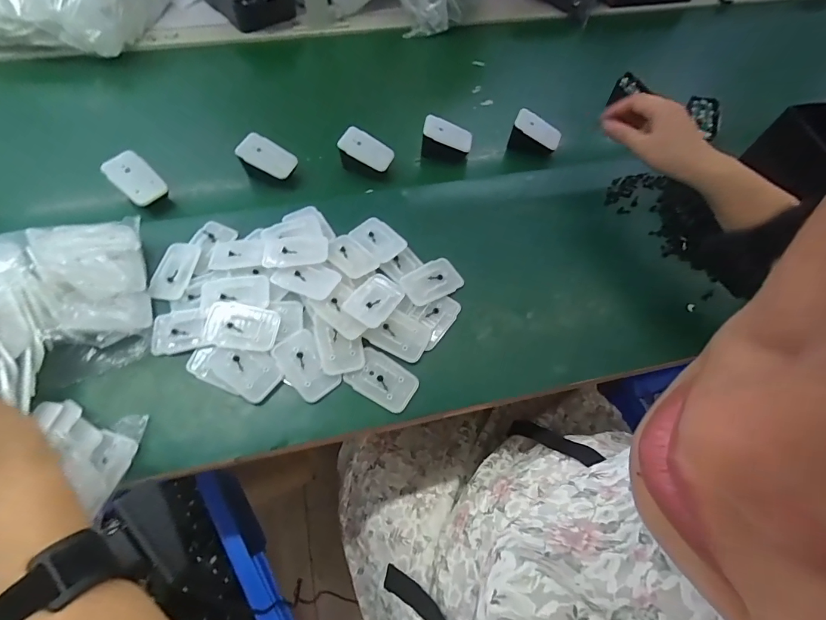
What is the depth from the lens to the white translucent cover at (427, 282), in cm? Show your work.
Edge pixels: (406, 296), (455, 269)
Real size parallel to the image plane ≈ 6.4 cm
Size in the image = √((455 - 406)² + (296 - 269)²) = 56 px
Focal length ≈ 400 px
Distance from the camera = focal length · real size / size in the image = 400 · 6.4 / 56 = 45.7 cm
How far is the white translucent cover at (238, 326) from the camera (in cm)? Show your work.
Edge pixels: (205, 320), (277, 333)
Real size parallel to the image plane ≈ 7.4 cm
Size in the image = √((277 - 205)² + (333 - 320)²) = 73 px
Distance from the camera = focal length · real size / size in the image = 400 · 7.4 / 73 = 40.5 cm
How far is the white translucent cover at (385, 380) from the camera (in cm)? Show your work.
Edge pixels: (344, 373), (400, 412)
Real size parallel to the image plane ≈ 6.9 cm
Size in the image = √((400 - 344)² + (412 - 373)²) = 68 px
Distance from the camera = focal length · real size / size in the image = 400 · 6.9 / 68 = 40.6 cm
